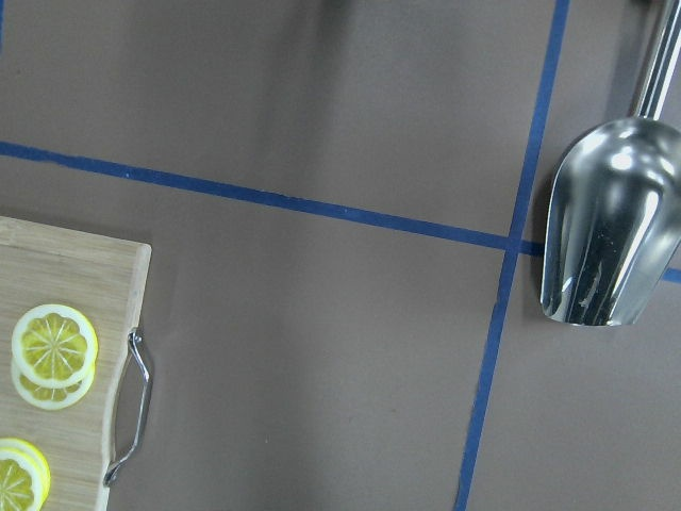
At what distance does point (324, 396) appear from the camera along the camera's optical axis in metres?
0.366

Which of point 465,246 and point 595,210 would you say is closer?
point 595,210

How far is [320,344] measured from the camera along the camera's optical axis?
365 millimetres

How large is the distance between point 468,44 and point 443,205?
0.118 m

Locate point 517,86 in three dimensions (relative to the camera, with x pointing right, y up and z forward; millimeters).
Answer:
(128, 122, 358)

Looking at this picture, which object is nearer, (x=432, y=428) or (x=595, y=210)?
(x=595, y=210)

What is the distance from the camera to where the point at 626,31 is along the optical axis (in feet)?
1.170

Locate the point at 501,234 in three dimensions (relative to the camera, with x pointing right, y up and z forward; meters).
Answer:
(0.118, 0.014, 0.362)

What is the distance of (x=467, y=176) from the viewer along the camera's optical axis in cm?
36.0

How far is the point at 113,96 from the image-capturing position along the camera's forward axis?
35.8 cm

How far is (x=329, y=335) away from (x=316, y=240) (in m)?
0.072

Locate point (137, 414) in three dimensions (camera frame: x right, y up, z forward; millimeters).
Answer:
(-151, -119, 364)

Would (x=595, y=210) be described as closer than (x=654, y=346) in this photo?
Yes

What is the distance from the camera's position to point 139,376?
0.363 metres

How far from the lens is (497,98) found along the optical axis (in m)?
0.358

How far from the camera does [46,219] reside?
36.1cm

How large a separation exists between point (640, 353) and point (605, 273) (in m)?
0.083

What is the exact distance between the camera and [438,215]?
0.361 m

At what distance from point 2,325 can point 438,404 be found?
1.045 ft

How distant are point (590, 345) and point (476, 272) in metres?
0.101

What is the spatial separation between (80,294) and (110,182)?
3.28 inches
